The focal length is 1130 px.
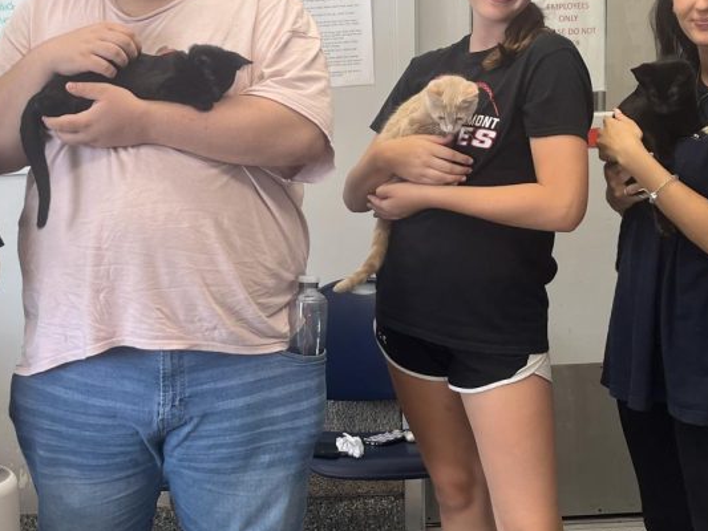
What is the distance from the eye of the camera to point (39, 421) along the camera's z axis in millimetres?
1827

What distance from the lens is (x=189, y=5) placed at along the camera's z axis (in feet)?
5.57

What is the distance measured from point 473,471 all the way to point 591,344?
1198mm

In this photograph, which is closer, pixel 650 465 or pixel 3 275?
pixel 650 465

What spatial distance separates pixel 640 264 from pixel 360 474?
87cm

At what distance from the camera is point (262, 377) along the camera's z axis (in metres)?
1.82

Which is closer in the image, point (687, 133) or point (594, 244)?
point (687, 133)

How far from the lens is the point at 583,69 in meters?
1.86

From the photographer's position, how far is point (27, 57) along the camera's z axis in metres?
1.63

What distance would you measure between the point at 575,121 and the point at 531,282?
0.92 ft

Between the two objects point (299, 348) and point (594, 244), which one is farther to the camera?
point (594, 244)

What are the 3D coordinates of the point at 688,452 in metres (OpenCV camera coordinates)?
(0.56, 0.31, 1.99)

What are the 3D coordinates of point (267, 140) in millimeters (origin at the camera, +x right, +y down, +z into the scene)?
(-131, -189, 1686)

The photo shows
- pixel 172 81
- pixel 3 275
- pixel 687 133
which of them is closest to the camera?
pixel 172 81

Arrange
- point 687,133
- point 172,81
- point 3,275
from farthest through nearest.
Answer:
point 3,275 > point 687,133 > point 172,81

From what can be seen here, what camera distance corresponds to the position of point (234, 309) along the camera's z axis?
1.76 m

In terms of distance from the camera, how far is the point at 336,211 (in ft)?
9.83

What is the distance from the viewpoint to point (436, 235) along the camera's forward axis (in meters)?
1.91

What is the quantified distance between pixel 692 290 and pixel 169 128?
92 centimetres

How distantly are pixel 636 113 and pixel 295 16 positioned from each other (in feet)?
2.07

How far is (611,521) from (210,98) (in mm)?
2103

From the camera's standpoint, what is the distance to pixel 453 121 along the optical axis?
1.85 meters

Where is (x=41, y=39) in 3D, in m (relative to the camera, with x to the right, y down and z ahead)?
(-0.49, -0.35, 1.71)
